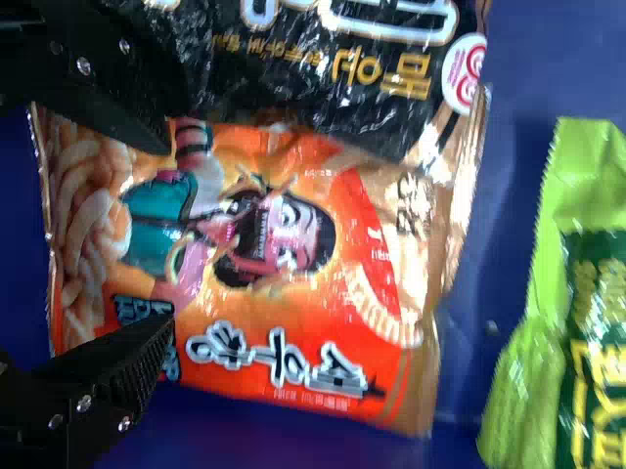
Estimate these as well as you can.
Q1. What depth would a depth sensor at the camera report for the green packet at (x=587, y=342)? (in m)
A1. Roughly 0.162m from the viewpoint.

Q2. i need the depth for the spot at pixel (x=210, y=36)
(in m)
A2. 0.149m from the camera.

Q3. Depth to the black packet at (x=293, y=78), please. (in m)
A3. I'd estimate 0.151m.

Q4. Give me the depth of the orange snack bag at (x=254, y=293). (in m)
A4. The depth is 0.190m.

Q5. dist the black packet at (x=293, y=78) to the orange snack bag at (x=254, y=293)? (in m)
A5. My estimate is 0.101m.

Q6. Hey, which is nearer the camera, the spot at pixel (x=308, y=51) or the spot at pixel (x=529, y=369)?
A6. The spot at pixel (x=308, y=51) is in front.

